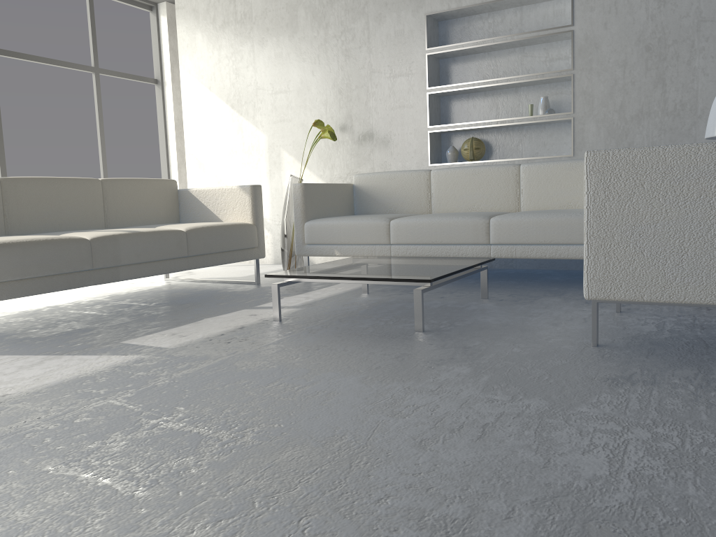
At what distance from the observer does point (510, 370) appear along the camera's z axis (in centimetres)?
168

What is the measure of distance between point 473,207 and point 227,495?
9.95ft

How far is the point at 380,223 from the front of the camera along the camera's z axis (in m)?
3.47

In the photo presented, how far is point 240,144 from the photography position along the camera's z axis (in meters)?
4.93

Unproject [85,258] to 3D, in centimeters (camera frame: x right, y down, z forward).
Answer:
(-116, -4, 264)

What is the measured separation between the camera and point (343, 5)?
435cm

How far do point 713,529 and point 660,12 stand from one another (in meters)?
3.32

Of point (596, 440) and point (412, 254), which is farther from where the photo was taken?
point (412, 254)

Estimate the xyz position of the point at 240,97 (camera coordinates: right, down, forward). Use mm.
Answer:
(-928, -1346, 4882)

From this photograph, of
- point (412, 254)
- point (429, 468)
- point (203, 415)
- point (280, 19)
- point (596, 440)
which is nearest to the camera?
point (429, 468)

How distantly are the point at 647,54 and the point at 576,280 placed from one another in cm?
134

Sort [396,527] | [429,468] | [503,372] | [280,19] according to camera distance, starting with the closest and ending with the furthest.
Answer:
[396,527] < [429,468] < [503,372] < [280,19]

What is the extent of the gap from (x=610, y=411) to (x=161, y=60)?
600 cm

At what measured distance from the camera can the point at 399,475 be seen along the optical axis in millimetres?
1077

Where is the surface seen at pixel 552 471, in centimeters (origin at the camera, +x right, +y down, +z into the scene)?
(34, 35, 107)

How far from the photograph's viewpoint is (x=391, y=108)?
4.26 m

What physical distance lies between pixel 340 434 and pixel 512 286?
2.14m

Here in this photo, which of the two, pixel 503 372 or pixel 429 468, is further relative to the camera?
pixel 503 372

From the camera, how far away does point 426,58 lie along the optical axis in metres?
4.10

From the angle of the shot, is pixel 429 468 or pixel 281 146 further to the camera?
pixel 281 146

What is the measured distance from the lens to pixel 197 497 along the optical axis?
3.36 feet

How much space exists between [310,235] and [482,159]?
135 cm

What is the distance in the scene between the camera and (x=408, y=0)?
411 centimetres
